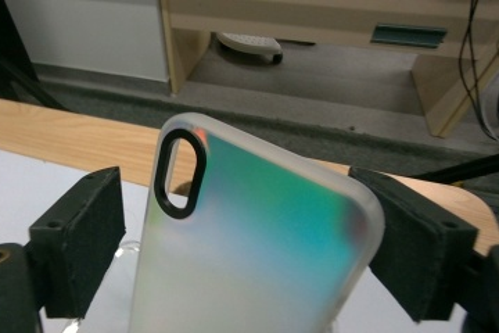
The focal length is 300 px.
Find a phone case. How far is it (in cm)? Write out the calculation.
Pixel: (257, 254)
Opposite edges: (146, 220), (372, 256)
Size in the image = sqrt((372 - 146)^2 + (256 - 220)^2) = 229 px
Real size ≈ 6.6 cm
Depth = focal length * real size / size in the image = 300 * 6.6 / 229 = 8.6 cm
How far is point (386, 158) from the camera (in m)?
1.180
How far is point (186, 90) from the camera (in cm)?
153.6
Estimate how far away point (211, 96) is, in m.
1.497
